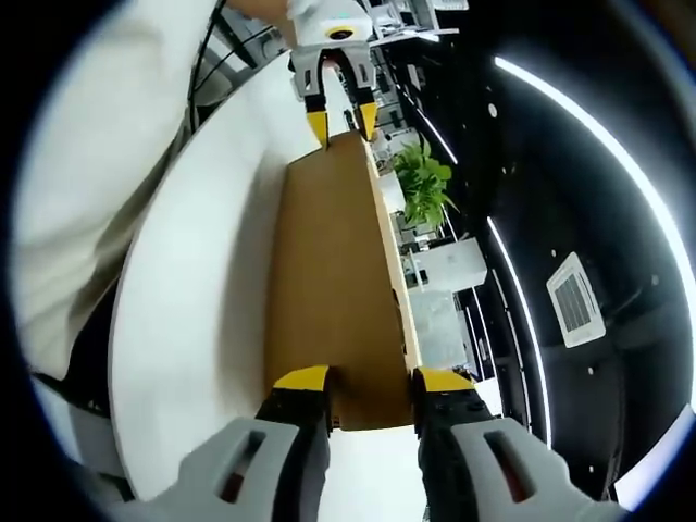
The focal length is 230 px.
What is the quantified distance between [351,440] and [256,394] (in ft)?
0.542

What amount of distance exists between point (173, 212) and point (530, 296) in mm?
4230

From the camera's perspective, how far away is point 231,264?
14.7 centimetres

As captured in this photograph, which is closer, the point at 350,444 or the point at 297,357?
the point at 297,357

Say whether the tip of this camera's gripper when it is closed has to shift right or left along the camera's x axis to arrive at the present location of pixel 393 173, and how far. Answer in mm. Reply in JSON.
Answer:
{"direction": "right", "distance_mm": 96}

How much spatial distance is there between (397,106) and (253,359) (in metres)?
6.280

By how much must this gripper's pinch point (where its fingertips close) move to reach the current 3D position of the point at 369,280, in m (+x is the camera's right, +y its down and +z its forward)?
(-0.009, -0.046, 0.013)

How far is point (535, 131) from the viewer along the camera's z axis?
1.793 meters

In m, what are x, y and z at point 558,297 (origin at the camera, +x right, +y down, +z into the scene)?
(2.375, 0.405, 2.061)

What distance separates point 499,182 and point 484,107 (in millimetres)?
1294

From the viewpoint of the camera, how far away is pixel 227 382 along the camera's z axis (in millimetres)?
110

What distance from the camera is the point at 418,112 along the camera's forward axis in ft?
15.425

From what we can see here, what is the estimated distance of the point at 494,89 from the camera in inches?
82.88

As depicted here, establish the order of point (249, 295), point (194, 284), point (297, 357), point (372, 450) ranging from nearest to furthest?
point (194, 284) → point (297, 357) → point (249, 295) → point (372, 450)

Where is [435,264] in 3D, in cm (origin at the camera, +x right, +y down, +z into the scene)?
(152.0, 0.3, 484.9)

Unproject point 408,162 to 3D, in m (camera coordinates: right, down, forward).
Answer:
(0.163, -0.394, 0.811)

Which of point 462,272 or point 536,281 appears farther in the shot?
point 462,272

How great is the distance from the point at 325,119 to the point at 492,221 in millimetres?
4579

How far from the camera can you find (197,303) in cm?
10.9

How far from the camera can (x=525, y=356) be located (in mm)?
3599

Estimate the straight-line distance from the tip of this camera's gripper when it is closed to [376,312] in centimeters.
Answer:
2.8

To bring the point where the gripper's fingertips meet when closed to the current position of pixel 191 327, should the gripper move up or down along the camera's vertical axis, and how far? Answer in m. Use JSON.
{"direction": "up", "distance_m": 0.019}

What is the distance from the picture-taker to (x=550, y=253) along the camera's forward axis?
7.694 feet

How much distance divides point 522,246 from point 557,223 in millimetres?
1076

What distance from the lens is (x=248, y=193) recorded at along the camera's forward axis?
0.184 metres

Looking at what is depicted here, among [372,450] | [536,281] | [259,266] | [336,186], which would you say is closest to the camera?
[259,266]

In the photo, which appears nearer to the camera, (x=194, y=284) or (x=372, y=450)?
(x=194, y=284)
